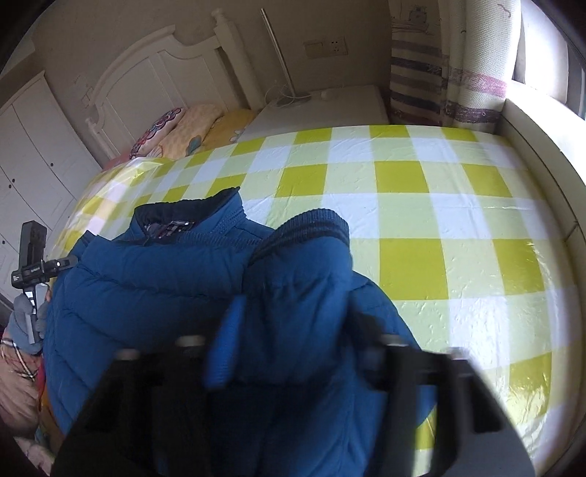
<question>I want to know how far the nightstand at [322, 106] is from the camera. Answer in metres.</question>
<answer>0.71</answer>
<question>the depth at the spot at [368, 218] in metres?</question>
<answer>0.20</answer>
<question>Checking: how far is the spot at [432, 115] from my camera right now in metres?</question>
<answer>0.50</answer>
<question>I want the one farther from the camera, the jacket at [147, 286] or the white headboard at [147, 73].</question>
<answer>white headboard</answer>
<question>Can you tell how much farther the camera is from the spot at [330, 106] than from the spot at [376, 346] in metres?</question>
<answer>0.63</answer>
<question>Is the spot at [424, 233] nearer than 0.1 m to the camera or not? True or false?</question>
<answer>False</answer>
